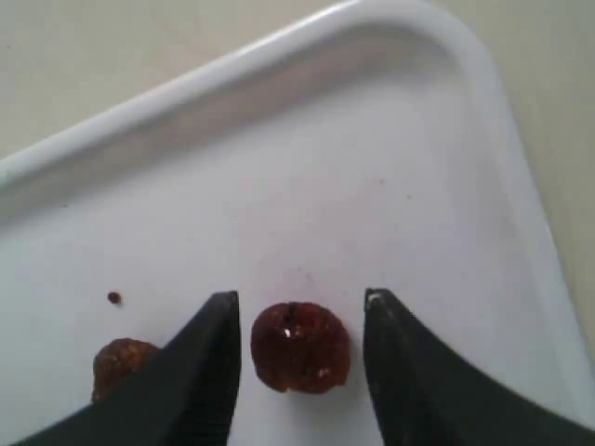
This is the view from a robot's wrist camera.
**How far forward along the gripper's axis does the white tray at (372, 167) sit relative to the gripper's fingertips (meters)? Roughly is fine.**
~0.02 m

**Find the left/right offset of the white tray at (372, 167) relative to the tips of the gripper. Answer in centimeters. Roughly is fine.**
2 cm to the right

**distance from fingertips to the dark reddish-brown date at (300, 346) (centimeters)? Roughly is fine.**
~1 cm

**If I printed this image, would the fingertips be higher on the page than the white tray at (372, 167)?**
no

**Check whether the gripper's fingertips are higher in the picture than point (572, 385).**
yes

